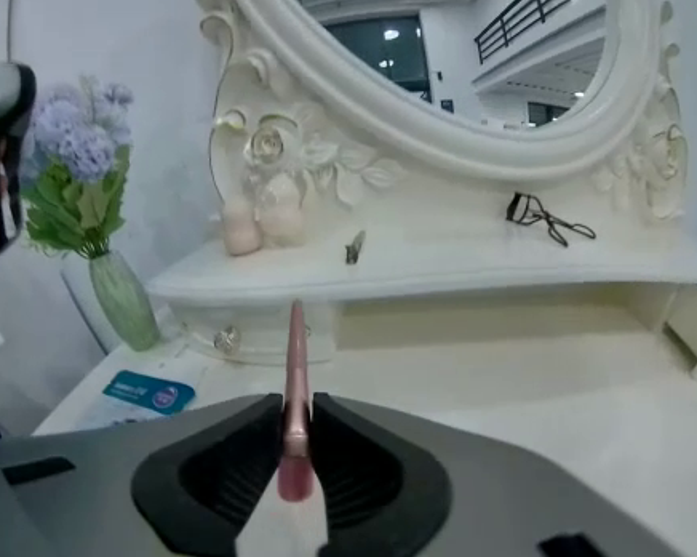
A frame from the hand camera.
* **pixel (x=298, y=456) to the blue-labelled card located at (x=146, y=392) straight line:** 19 cm
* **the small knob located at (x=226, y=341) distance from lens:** 19 cm
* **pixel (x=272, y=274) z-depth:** 19 cm
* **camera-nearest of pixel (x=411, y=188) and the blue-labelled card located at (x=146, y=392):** The blue-labelled card located at (x=146, y=392)
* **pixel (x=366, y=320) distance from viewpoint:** 26 cm
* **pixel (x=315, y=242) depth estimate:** 24 cm
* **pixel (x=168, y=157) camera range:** 27 cm
